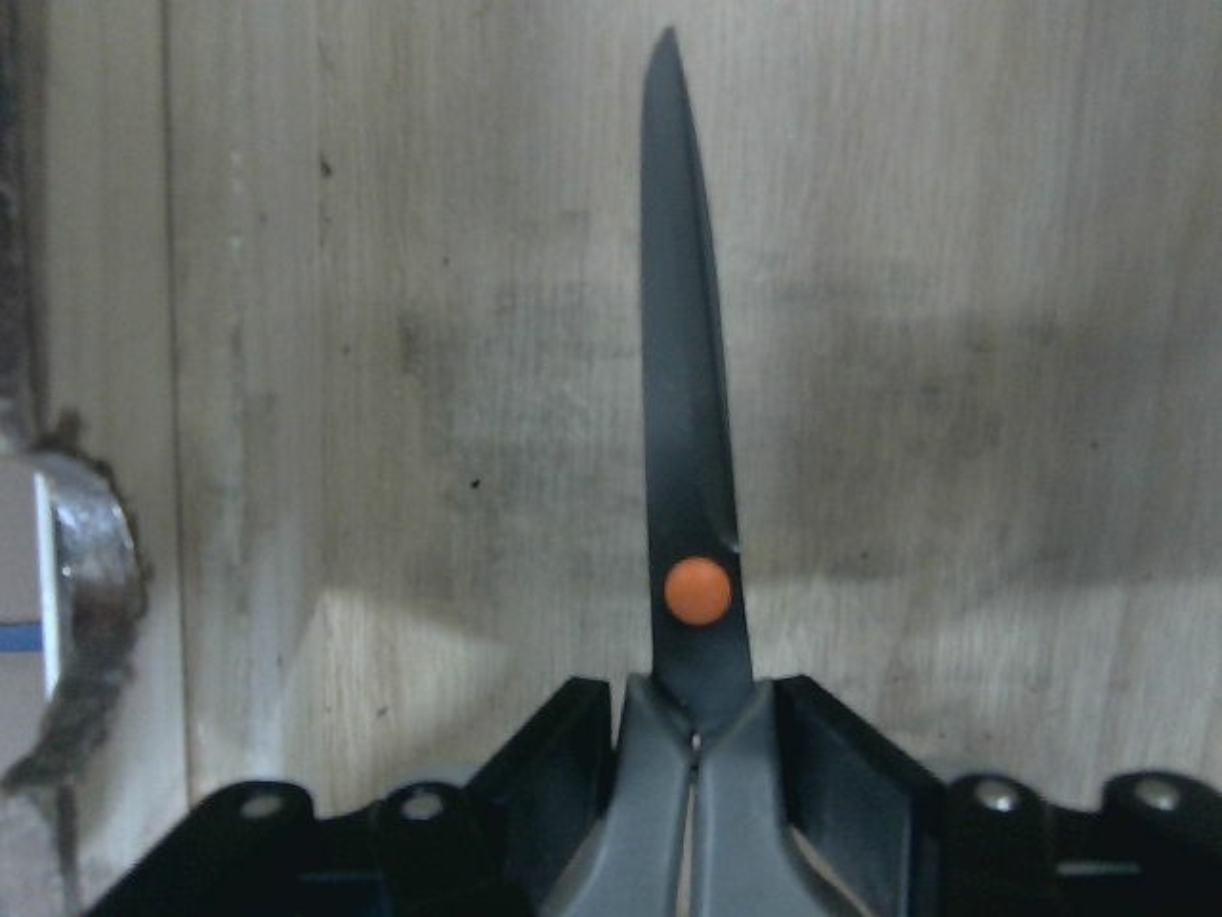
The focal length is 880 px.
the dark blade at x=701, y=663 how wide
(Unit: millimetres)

12 mm

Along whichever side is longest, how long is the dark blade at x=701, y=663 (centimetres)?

9.8 cm

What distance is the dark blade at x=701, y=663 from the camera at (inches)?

5.1 in

